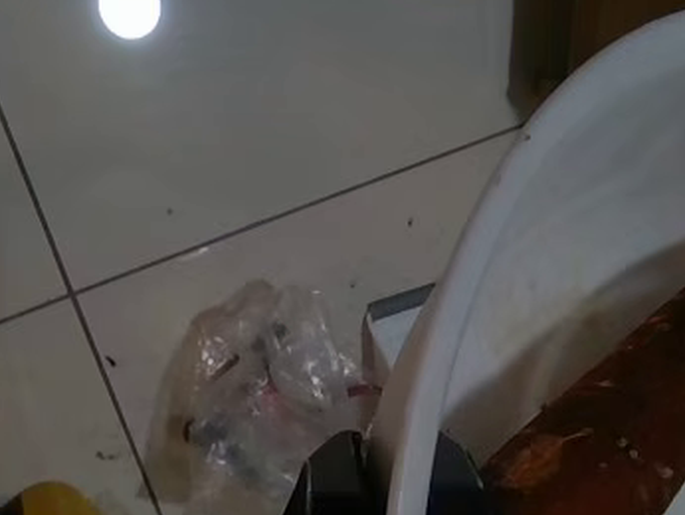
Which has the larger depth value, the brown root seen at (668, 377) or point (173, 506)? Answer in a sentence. As for the brown root seen at (668, 377) and point (173, 506), the farther away is point (173, 506).
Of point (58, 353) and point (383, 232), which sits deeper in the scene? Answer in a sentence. Given point (58, 353) and point (383, 232), the farther one from the lens is point (383, 232).
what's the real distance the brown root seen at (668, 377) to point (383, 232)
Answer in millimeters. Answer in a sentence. Taking depth into account, the brown root seen at (668, 377) and point (383, 232) are 611 millimetres apart.
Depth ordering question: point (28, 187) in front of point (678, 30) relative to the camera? nope
